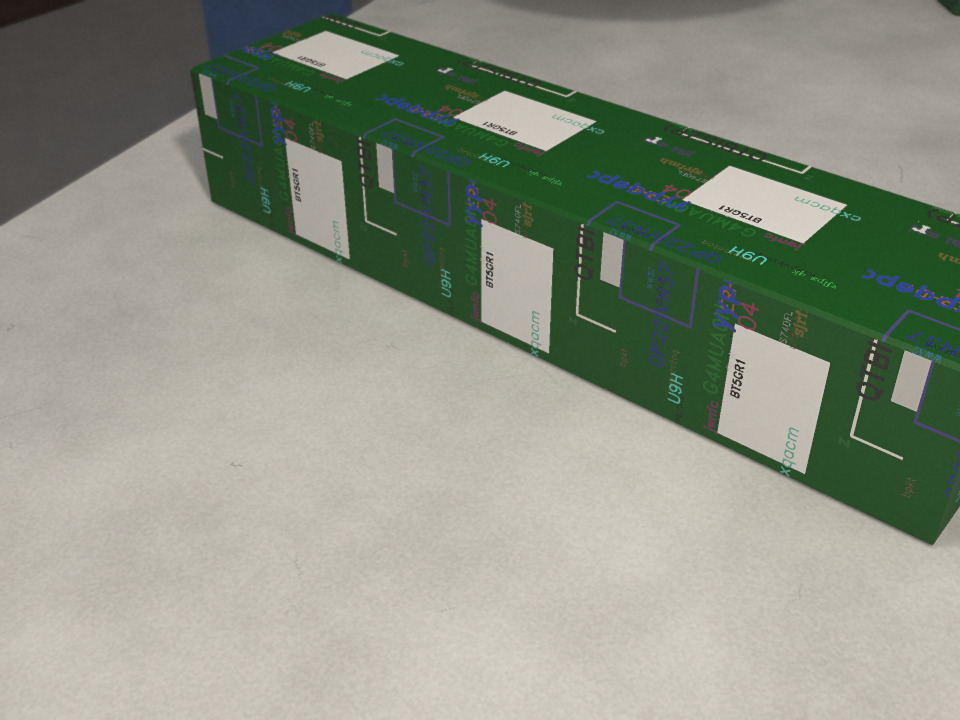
farther-by the spot at (23, 158) vs the spot at (618, 179) ... 2.04 m
the spot at (618, 179) ↔ the spot at (420, 178) distance ... 0.04 m
the spot at (653, 319) z-depth ... 0.21 m
the spot at (390, 59) to the spot at (653, 319) dist ... 0.10 m
the spot at (831, 678) distance from lens ... 0.17 m
